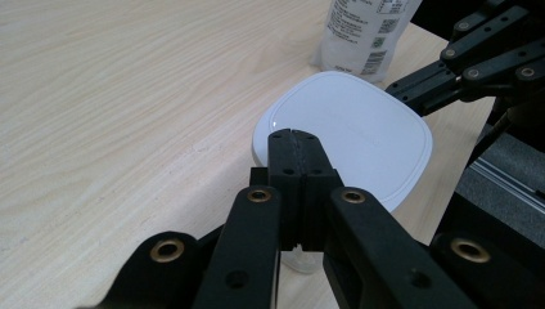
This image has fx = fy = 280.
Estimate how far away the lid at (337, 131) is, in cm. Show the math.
Actual size: about 7.0 cm
Edges: (270, 108), (425, 162)
Size in the image = sqrt((425 - 270)^2 + (162 - 108)^2) = 164 px
Depth = focal length * actual size / size in the image = 280 * 7.0 / 164 = 12.0 cm
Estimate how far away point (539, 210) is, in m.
1.061
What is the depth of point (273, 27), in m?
0.394
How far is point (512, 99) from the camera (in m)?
0.165
